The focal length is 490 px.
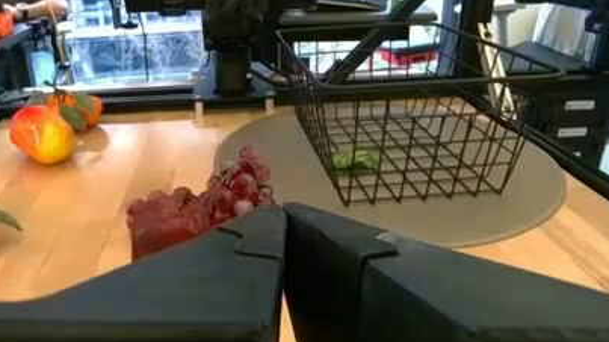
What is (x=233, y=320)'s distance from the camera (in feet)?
0.144

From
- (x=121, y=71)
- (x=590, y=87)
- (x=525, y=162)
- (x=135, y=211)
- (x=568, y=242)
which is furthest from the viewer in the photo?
(x=121, y=71)

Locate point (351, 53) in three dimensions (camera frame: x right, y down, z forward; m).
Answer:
(0.069, -0.181, 0.760)

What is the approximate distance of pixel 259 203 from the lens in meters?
0.414

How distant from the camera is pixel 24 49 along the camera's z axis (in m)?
2.079

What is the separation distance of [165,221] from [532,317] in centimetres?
28.5

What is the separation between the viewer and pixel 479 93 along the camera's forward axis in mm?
780

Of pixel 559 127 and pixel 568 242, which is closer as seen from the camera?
pixel 568 242

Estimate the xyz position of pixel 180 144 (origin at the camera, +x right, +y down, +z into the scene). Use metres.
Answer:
(-0.162, -0.034, 0.622)

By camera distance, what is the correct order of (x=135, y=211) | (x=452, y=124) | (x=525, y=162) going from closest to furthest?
(x=135, y=211), (x=525, y=162), (x=452, y=124)

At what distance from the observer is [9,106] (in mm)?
728

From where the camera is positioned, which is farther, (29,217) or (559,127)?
(559,127)

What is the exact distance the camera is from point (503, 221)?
460 mm

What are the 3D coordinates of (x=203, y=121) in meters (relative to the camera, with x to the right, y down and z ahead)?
(-0.150, -0.072, 0.704)

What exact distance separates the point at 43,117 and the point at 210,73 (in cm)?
31.8

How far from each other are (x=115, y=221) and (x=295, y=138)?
0.272 metres

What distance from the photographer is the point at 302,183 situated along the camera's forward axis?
52.2 cm

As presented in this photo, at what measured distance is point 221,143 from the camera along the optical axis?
0.626 m

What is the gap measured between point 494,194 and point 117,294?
19.74 inches

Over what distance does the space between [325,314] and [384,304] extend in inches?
0.80

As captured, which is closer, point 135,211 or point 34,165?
point 135,211

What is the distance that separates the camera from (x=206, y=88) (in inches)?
29.93

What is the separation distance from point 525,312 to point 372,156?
52.6 cm
